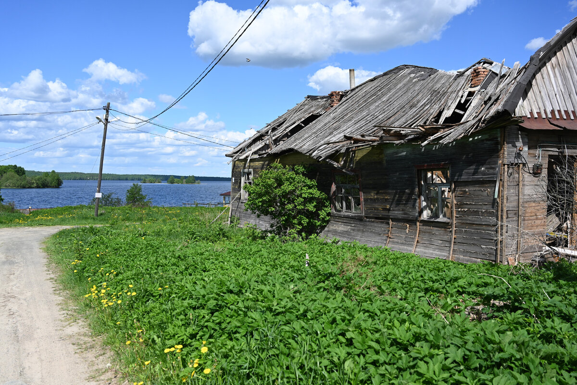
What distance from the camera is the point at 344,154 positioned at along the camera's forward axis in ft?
45.6

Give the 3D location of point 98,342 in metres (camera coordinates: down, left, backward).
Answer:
(2.20, 2.79, -5.86)

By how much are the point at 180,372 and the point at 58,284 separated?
6532mm

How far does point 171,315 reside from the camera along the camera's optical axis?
17.7 ft

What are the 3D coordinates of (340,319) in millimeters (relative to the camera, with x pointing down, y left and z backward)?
(1323, -538, -4160)

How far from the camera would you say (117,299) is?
680cm

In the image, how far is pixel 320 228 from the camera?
15.2 metres

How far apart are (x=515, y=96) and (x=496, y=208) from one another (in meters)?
2.58

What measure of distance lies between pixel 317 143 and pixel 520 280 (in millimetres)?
9899

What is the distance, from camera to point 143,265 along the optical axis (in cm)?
794

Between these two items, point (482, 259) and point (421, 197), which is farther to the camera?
point (421, 197)

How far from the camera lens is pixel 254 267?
7.05 meters

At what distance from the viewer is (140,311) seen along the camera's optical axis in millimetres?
6043

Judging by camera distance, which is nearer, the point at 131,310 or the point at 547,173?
the point at 131,310

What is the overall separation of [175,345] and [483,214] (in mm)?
7944

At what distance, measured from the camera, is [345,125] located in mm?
15742

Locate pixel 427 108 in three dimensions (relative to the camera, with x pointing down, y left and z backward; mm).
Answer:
(-2598, -4271, -12312)

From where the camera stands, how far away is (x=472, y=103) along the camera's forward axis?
10.7 metres

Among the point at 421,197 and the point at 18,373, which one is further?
the point at 421,197

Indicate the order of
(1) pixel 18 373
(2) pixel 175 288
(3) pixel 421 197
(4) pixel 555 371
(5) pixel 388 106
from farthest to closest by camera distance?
1. (5) pixel 388 106
2. (3) pixel 421 197
3. (2) pixel 175 288
4. (1) pixel 18 373
5. (4) pixel 555 371

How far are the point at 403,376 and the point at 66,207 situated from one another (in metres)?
34.3

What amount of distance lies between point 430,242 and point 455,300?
246 inches

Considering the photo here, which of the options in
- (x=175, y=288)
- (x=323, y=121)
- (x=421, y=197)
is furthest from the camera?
(x=323, y=121)
